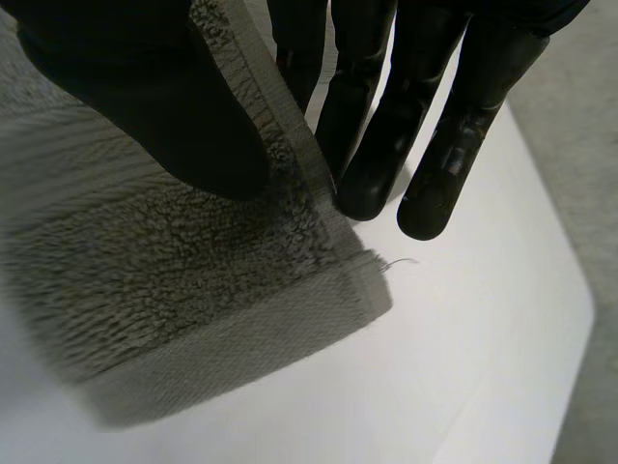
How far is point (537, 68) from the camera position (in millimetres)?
564

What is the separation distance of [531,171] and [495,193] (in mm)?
170

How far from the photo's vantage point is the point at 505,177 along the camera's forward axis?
0.51 metres

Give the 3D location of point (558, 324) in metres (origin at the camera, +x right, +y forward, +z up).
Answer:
(0.330, 0.491, -0.124)

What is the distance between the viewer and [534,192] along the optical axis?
56.5 centimetres

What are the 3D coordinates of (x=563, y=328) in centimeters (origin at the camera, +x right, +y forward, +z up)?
(34.2, 49.9, -13.2)

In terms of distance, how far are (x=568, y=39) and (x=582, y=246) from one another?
30.9 cm

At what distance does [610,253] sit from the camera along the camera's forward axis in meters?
0.58

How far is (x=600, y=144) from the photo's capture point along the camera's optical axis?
543 mm

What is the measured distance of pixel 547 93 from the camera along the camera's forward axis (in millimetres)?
565

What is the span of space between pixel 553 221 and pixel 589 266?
9.6cm

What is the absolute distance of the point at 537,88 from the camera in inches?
22.53

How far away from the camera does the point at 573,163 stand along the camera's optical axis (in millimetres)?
570

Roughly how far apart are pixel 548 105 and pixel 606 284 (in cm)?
29.4

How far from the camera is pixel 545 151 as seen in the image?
59.0 centimetres

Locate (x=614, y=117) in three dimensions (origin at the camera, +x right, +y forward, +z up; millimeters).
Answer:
(429, 523, 155)

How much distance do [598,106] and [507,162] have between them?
0.502 ft

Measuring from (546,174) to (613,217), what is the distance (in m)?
0.11
